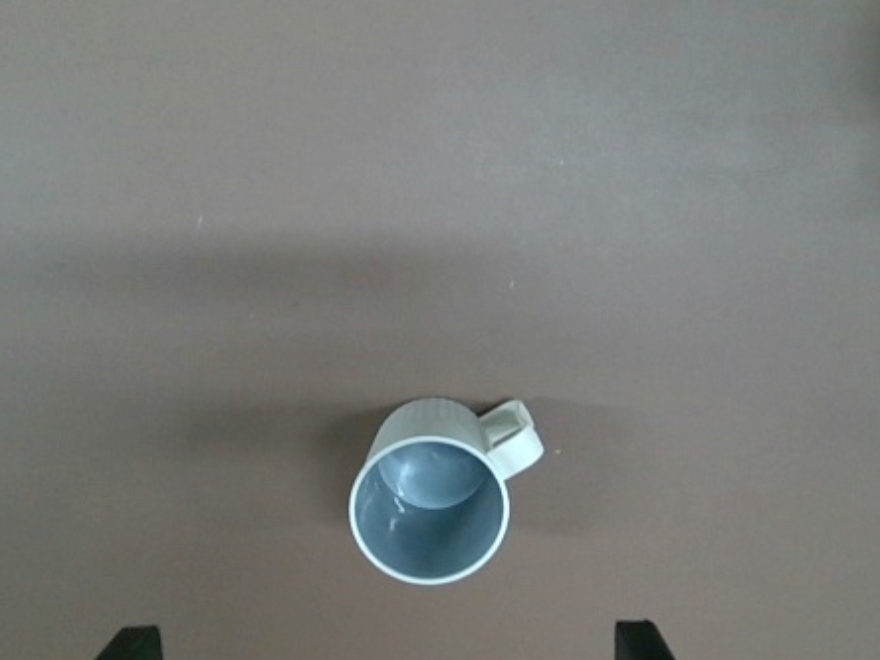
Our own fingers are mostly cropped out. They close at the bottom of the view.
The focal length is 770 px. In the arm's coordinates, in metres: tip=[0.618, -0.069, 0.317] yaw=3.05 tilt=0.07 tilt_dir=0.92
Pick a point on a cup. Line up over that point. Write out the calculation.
Cup: pixel (431, 492)
Where the gripper would land: (439, 361)
Gap right in the picture ≈ -0.006 m
Gap up in the picture ≈ -0.085 m
Picture right, in the arm's axes = (cos(yaw), sin(yaw)) = (cos(3.05), sin(3.05)) = (-0.996, 0.091)
Picture up, in the arm's axes = (-sin(yaw), cos(yaw)) = (-0.091, -0.996)
Move = gap right · picture right + gap up · picture up = -0.006 · (-0.996, 0.091) + (-0.085) · (-0.091, -0.996) = (0.014, 0.084) m
New position = tip + move = (0.618, -0.069) + (0.014, 0.084) = (0.632, 0.015) m
Length of the move = √(0.014² + 0.084²) = 0.085 m
Lined up to begin with (within 0.02 m)? 0.085 ≥ 0.02, so no
